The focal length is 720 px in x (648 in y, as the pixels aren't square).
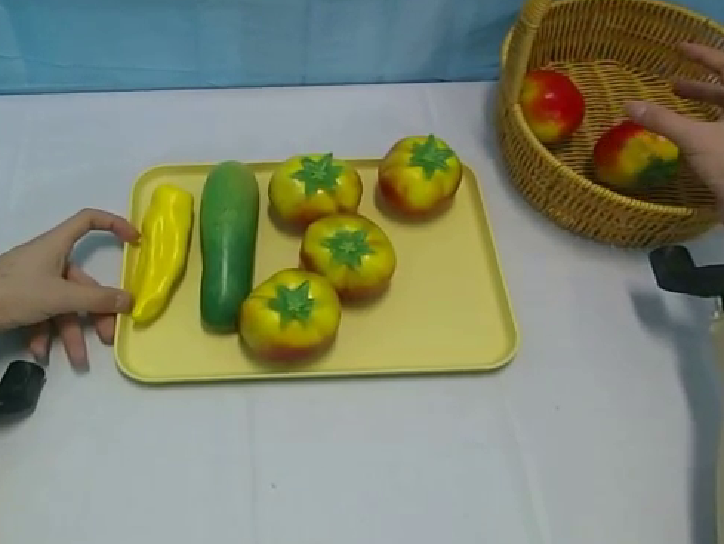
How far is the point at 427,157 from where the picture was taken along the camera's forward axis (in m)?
0.584

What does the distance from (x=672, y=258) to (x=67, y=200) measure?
48.5cm

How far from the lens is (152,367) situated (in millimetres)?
526

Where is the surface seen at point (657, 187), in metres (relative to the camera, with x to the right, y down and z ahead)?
(0.248, -0.082, 0.637)

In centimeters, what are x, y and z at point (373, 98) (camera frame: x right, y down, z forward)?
(1.2, -19.7, 71.6)

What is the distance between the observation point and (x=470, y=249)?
0.611 metres

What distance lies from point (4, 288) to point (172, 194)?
0.515ft

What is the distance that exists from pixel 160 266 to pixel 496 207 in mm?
292

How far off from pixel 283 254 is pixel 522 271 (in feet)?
0.644

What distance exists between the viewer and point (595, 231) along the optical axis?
617 millimetres

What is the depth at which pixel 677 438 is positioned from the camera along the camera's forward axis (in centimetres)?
55.1

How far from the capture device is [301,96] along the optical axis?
0.725 metres

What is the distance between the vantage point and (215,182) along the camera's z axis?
582 millimetres

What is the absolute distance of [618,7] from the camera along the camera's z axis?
0.685 meters

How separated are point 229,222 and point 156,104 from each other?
0.239 meters

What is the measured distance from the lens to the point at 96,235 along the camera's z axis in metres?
0.575

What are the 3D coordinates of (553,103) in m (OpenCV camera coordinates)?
(0.164, -0.164, 0.629)
